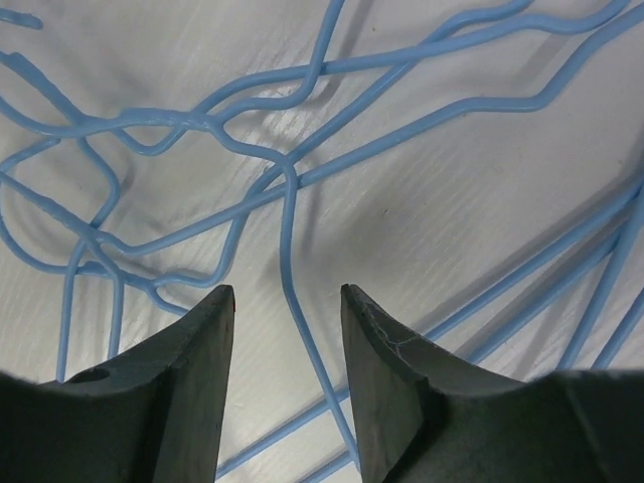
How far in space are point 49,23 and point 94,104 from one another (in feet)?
0.106

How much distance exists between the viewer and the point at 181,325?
102 mm

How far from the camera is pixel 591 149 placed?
0.134m

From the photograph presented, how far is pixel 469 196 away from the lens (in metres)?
0.144

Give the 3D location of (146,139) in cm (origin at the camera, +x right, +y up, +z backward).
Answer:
(-6.6, 3.9, -15.9)

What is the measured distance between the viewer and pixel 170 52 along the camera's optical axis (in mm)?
148

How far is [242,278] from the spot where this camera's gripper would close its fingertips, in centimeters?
2.7

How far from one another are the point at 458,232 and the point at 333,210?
0.042m

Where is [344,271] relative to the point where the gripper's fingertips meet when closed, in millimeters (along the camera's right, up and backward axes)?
(20, 6, -11)

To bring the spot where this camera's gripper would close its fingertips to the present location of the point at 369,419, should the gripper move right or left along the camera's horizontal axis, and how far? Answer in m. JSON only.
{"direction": "right", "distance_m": 0.023}

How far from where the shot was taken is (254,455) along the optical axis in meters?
0.193

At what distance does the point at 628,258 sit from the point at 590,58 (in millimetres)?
61

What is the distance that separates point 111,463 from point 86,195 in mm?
145

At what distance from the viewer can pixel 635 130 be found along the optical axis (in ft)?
0.427

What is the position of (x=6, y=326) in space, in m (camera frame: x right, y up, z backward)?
(-0.155, -0.042, -0.201)

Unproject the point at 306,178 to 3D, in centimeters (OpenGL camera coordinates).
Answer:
(-0.6, 2.2, -15.2)

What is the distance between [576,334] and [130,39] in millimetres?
184

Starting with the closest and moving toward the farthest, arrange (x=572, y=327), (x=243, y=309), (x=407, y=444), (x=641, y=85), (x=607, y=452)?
(x=607, y=452)
(x=407, y=444)
(x=641, y=85)
(x=572, y=327)
(x=243, y=309)

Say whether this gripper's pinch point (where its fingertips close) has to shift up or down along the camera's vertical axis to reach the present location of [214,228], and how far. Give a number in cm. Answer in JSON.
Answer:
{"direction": "up", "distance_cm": 2.2}

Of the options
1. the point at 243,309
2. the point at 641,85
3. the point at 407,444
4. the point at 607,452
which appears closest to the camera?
the point at 607,452

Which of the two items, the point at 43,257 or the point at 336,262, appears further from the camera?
the point at 43,257

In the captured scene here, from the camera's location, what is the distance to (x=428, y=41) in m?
0.133

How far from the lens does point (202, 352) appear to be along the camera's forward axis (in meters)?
0.090

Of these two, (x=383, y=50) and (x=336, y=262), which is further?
(x=336, y=262)

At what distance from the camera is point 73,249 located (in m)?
0.180

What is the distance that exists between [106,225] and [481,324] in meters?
0.150

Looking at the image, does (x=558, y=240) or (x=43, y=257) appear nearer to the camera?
(x=558, y=240)
